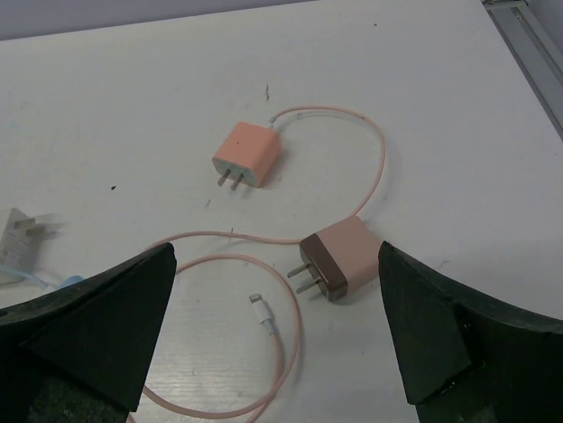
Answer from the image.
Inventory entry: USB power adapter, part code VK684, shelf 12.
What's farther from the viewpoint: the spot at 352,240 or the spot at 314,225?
The spot at 314,225

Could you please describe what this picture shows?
A few power adapters and thin cables lie on a pale surface, with two dark gripper fingers reaching in from the lower corners.

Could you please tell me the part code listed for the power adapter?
The part code listed is VK684.

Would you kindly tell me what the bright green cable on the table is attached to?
No cable is green; they're pink and pale blue.

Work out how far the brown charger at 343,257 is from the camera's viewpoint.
About 8.8 inches

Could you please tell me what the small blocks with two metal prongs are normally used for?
They are normally plugged into a wall outlet to charge electronic devices.

